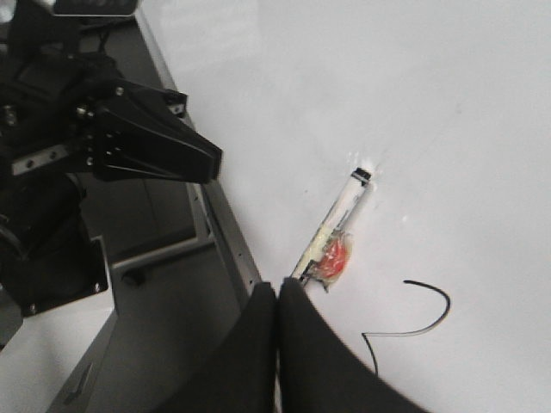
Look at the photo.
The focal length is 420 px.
distance point (x=158, y=361) and the marker at pixel (x=346, y=202)
(Unit: inches) No need to be exact. Leave out the unit.
44
does the camera sit more than 8.9 inches from the marker at pixel (x=346, y=202)
Yes
distance camera point (x=207, y=330)
(Unit: inches) No need to be exact. Leave out the unit.
49
I'd like the distance from the camera to point (x=108, y=65). (Unit: inches) No need to be exact. Leave out the unit.
11
Please give distance of point (x=108, y=65) from point (x=402, y=301). (Unit: inches) No need to be exact. Leave out the unit.
10
Tell me which of point (x=402, y=301) and point (x=3, y=106) is more distant from the lens.
point (x=402, y=301)
